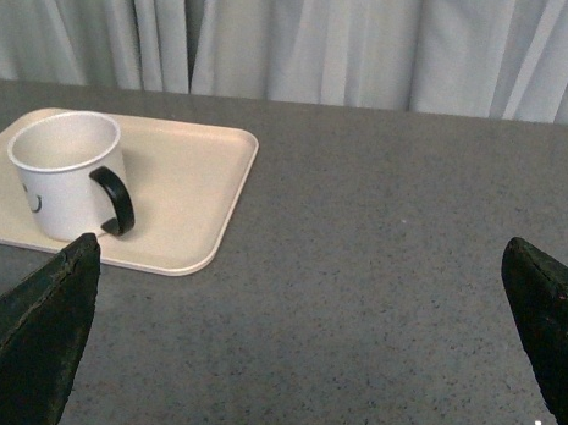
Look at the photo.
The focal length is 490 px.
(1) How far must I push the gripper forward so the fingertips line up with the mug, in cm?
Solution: 25.6 cm.
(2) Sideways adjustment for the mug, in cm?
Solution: Maybe 17.5 cm left.
